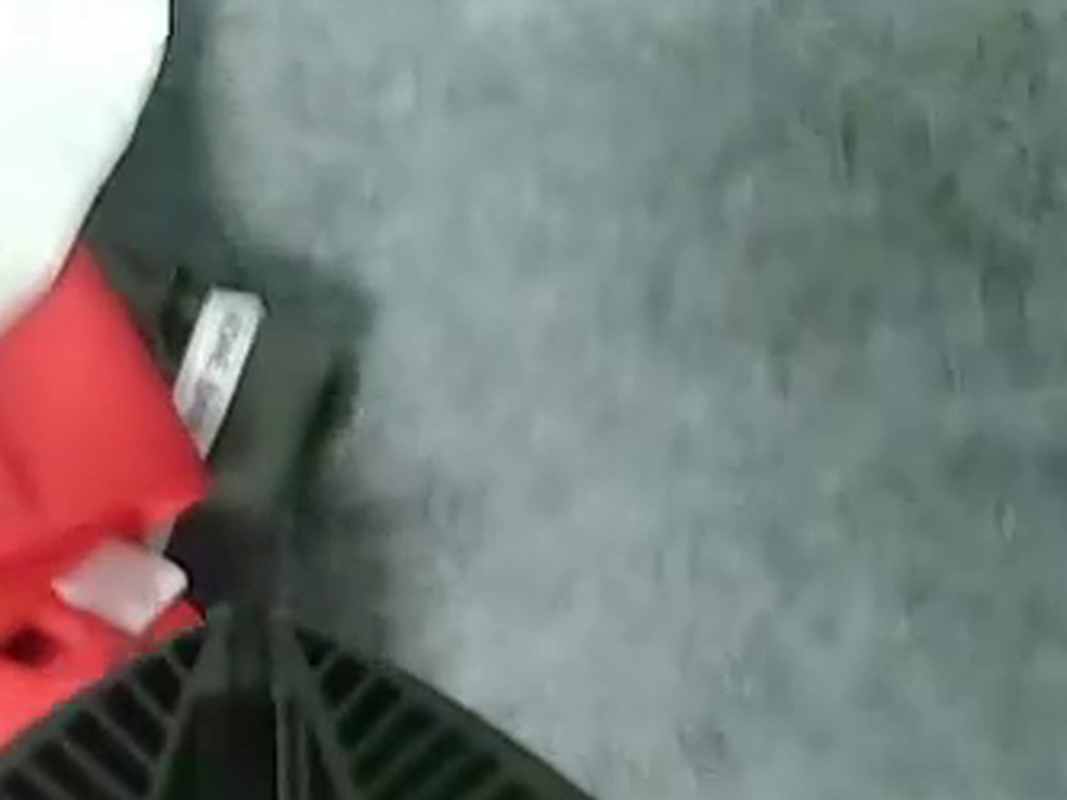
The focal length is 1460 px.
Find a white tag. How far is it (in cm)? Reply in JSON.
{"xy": [120, 586], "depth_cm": 20.4}
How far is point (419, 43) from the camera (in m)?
0.250
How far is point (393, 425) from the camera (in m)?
0.258
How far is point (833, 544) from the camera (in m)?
0.258
